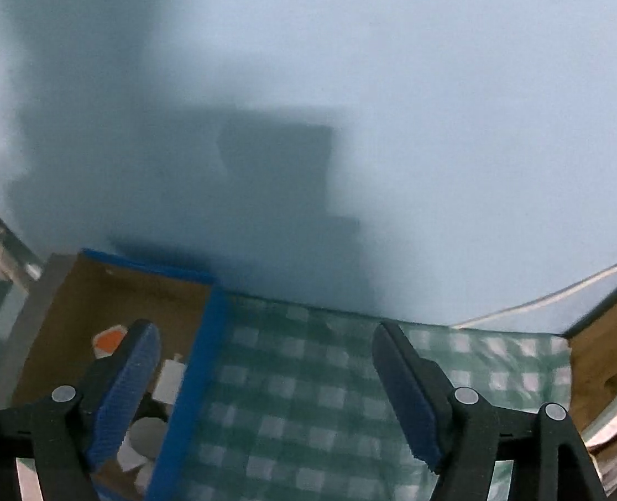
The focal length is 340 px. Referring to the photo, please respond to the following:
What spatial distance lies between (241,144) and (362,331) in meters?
0.336

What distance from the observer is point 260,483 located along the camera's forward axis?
15.37 inches

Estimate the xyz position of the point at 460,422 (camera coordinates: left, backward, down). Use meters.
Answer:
(-0.036, -0.068, 0.039)

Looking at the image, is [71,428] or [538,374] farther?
[538,374]

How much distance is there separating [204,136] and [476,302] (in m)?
0.401

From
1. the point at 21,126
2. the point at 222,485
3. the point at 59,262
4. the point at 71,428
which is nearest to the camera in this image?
the point at 71,428

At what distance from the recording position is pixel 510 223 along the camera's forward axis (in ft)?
1.013

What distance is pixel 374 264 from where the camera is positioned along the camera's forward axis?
411 millimetres

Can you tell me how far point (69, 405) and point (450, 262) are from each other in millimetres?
386

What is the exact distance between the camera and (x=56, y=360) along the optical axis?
1.343 feet

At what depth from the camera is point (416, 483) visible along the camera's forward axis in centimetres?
38.7

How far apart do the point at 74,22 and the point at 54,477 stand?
0.338m

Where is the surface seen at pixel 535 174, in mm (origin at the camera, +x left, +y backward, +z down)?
(-203, -254, -64)

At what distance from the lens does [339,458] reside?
0.412 meters

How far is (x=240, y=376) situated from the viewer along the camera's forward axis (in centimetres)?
47.5

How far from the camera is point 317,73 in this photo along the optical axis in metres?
0.232

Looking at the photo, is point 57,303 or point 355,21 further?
point 57,303

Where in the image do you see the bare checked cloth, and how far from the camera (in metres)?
[308,411], 0.450 metres
